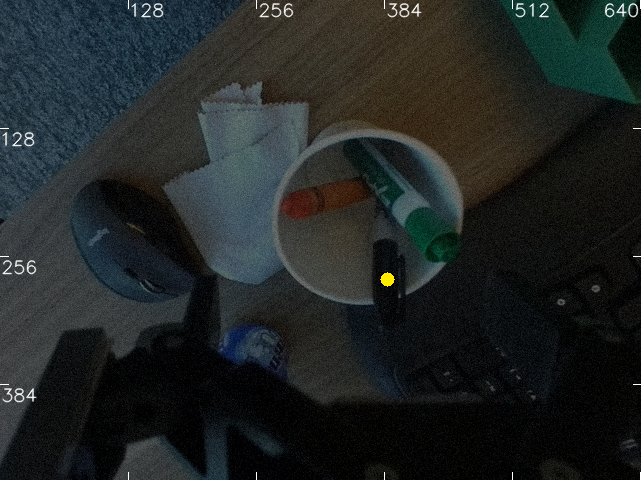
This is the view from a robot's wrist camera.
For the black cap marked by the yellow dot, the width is 16 mm.
